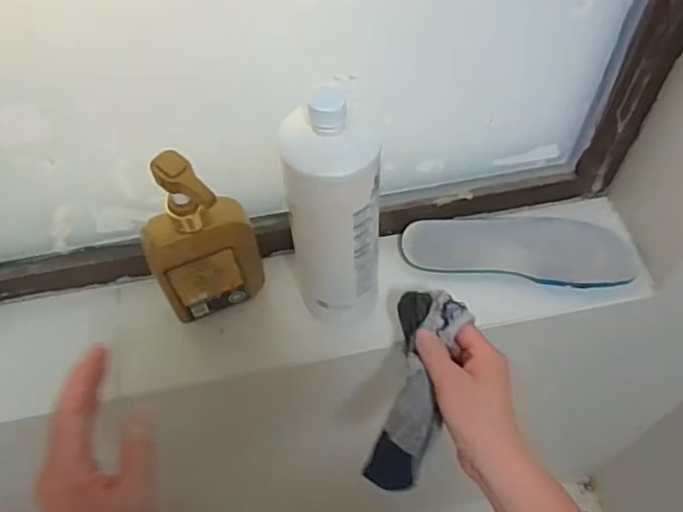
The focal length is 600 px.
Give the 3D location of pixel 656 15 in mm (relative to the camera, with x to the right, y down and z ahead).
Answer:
(254, -195, 489)

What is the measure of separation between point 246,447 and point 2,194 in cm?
96.2

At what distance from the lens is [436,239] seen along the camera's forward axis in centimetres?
64.4

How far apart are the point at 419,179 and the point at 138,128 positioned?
0.274 metres

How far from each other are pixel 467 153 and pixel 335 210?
20.4cm

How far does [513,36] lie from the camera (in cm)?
49.3

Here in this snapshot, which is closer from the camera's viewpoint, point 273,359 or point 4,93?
point 4,93

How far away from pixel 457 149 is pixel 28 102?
14.86 inches

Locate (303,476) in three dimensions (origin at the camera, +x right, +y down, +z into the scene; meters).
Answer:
(-0.085, 0.499, 1.365)

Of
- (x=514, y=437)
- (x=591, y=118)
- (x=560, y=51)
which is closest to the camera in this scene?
(x=514, y=437)

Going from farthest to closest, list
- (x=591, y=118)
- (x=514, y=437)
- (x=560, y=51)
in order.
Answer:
(x=591, y=118), (x=560, y=51), (x=514, y=437)

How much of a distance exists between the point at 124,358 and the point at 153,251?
132 mm

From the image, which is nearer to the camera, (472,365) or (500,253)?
(472,365)

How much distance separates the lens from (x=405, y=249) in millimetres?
633

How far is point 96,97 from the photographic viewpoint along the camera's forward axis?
0.501 metres

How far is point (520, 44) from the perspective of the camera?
0.499m

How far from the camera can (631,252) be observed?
2.076 feet

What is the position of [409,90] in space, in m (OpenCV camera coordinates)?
(0.060, -0.145, 0.529)

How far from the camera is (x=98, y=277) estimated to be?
0.631m

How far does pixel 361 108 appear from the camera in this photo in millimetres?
536

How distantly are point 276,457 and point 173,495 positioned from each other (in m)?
0.233

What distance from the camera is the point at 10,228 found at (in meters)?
0.565

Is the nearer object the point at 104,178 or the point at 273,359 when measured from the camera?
the point at 104,178
